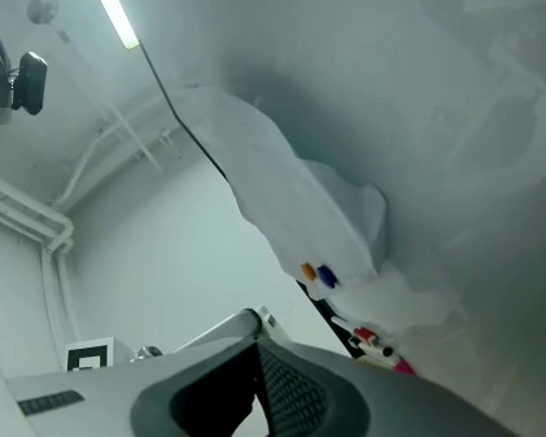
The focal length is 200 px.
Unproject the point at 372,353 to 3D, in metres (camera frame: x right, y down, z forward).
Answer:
(0.131, 0.165, 0.201)

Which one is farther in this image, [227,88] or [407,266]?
[227,88]

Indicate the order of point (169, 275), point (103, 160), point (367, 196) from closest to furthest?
point (367, 196), point (169, 275), point (103, 160)

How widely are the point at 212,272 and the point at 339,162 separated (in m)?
1.510

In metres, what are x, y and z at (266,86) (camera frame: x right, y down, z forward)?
(-0.003, -0.081, 0.111)

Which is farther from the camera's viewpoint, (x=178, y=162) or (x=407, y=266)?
(x=178, y=162)

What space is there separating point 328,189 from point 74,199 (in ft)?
9.207

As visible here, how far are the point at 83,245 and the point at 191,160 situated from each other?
1.545m

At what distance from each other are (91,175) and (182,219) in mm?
1280

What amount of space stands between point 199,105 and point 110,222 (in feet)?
7.517

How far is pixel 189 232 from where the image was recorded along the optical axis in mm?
1616

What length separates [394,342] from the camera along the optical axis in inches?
5.92

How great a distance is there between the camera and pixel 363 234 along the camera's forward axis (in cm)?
8.3

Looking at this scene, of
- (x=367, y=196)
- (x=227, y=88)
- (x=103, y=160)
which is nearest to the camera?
(x=367, y=196)

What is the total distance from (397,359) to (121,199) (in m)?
2.500

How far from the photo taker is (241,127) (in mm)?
113

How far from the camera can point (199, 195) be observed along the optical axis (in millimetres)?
1801

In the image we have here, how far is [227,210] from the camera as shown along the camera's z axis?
1.705 meters

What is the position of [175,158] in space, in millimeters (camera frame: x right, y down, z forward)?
(-1088, -703, 2052)

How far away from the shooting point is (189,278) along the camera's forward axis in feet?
4.684

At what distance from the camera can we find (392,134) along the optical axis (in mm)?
66

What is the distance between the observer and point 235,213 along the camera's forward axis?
5.539 feet

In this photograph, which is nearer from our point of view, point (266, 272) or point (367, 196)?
point (367, 196)
